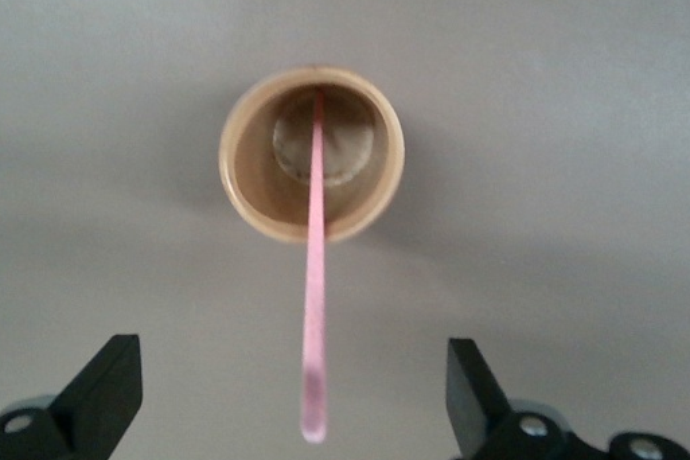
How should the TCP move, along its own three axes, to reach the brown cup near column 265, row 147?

Left 0.029 m, then up 0.049 m, then forward 0.165 m

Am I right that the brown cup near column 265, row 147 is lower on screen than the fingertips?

No

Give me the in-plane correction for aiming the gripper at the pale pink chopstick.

Right 0.005 m, then down 0.016 m

